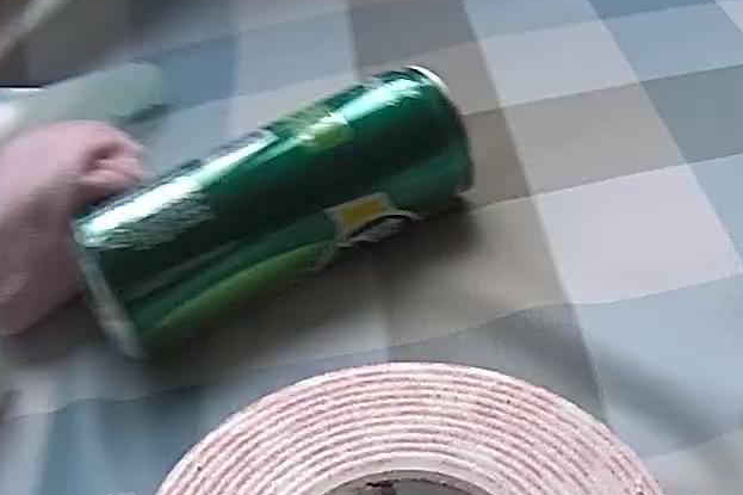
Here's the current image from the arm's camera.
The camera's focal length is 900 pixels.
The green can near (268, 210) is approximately 0.051 metres in width.
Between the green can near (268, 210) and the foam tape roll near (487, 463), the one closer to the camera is the foam tape roll.
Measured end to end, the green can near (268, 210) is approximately 0.140 metres.
